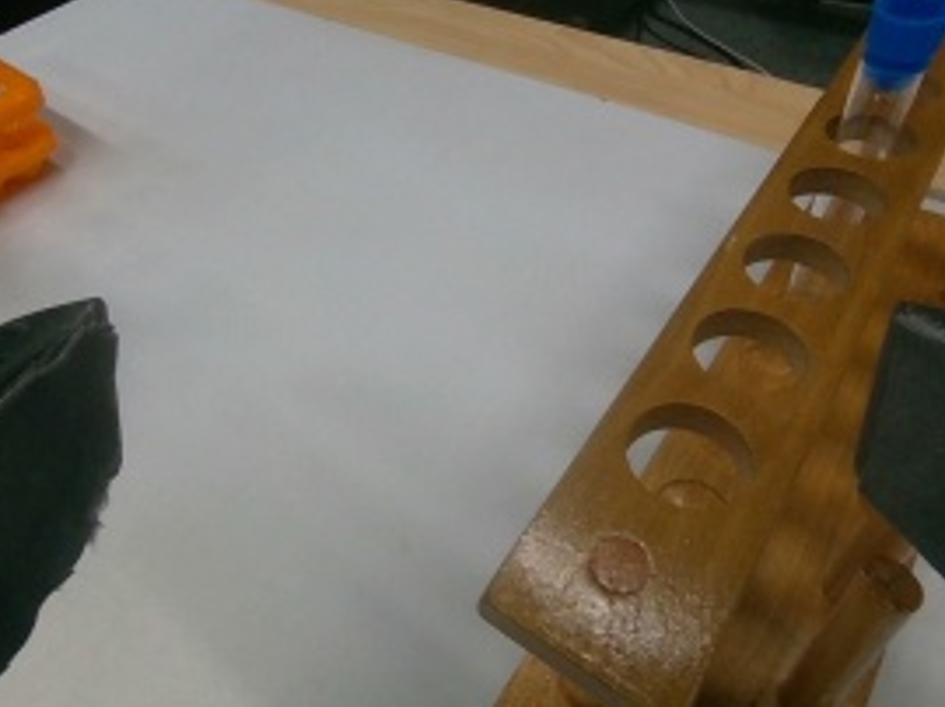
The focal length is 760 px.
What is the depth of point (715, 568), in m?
0.124
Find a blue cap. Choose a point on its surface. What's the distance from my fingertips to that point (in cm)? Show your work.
Where the fingertips would meet: pixel (468, 330), depth ≈ 11.2 cm
Blue cap: pixel (911, 15), depth ≈ 17.6 cm
Forward = object depth − fingertip depth = 17.6 − 11.2 = 6.4 cm
Right of the fingertips ≈ 10.8 cm
Down from the fingertips ≈ -6.9 cm
Distance = √(forward² + right² + down²) = √(6.4² + 10.8² + (-6.9)²) = 14.3 cm
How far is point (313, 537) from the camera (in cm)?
22.9
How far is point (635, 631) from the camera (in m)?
0.118
